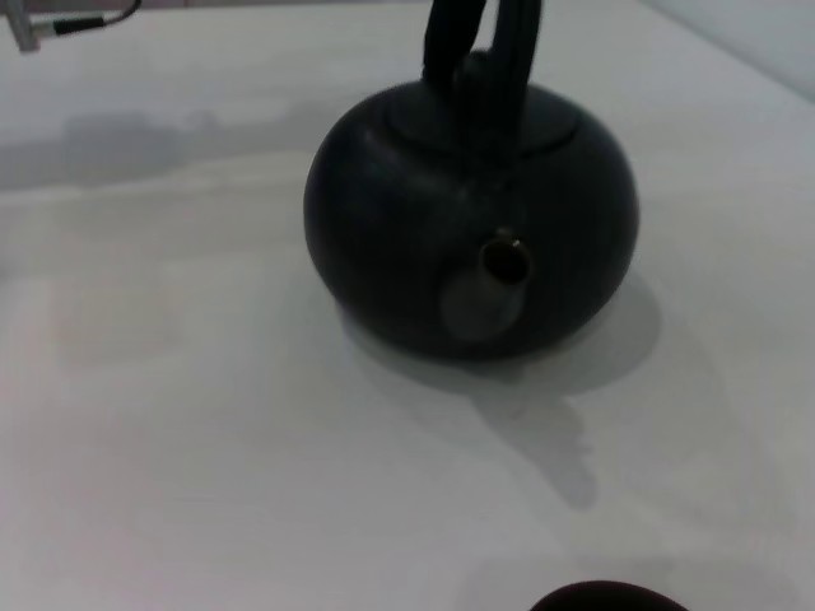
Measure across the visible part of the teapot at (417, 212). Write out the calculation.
Real span: about 11.6 cm
Edge pixels: (316, 267), (593, 118)
Span in pixels = sqrt((593 - 316)^2 + (267 - 118)^2) = 315 px
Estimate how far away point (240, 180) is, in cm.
40.5
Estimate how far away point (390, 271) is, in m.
0.259
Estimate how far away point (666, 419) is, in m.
0.275
